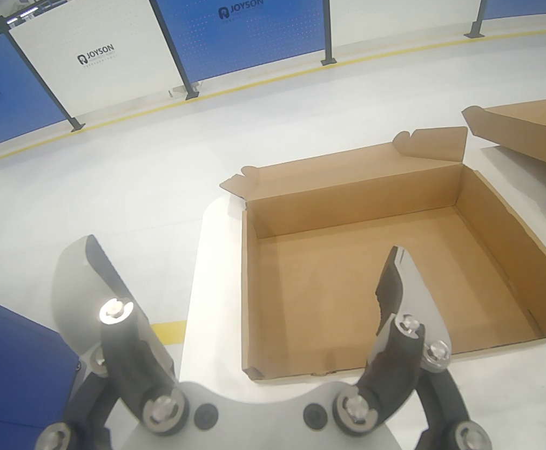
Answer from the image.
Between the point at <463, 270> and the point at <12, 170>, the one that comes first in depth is the point at <463, 270>.
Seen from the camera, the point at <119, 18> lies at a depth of 2.30 m.
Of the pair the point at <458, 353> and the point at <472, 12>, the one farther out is the point at <472, 12>.
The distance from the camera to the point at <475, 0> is 2.33 m.
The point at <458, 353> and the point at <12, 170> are 4.03 m apart.
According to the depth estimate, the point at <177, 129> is 2.45 m from the camera.
